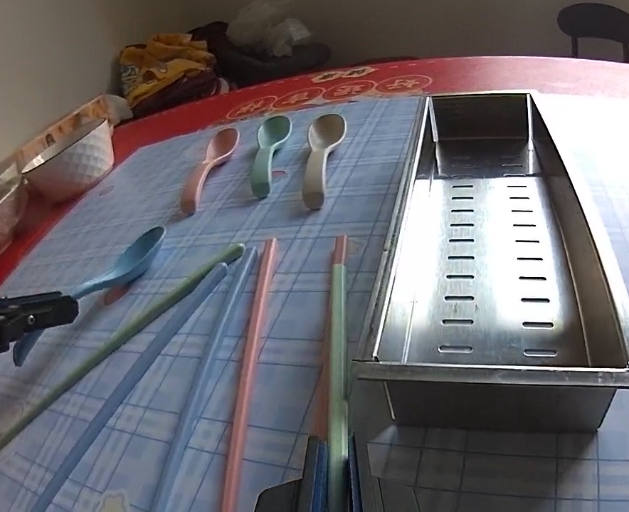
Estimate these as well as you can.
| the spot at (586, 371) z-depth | 11 cm |
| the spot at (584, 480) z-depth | 12 cm |
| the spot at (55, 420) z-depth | 21 cm |
